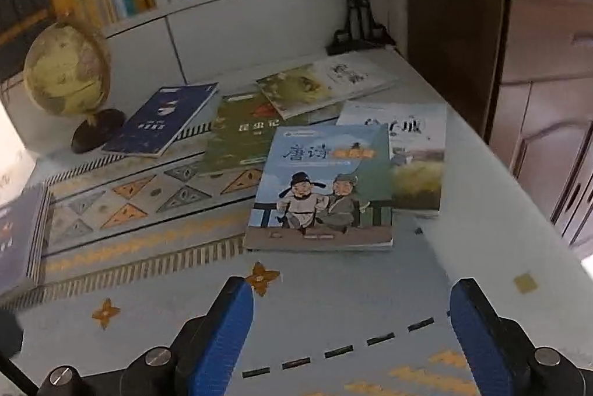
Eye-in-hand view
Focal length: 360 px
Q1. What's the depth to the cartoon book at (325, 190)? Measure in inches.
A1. Roughly 17.1 in.

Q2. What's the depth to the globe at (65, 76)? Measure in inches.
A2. Roughly 17.7 in.

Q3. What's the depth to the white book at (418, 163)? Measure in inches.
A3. Roughly 18.1 in.

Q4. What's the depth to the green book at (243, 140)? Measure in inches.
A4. Roughly 21.0 in.

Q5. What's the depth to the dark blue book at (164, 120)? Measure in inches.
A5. Roughly 23.9 in.

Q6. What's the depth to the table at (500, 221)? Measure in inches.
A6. Roughly 15.4 in.

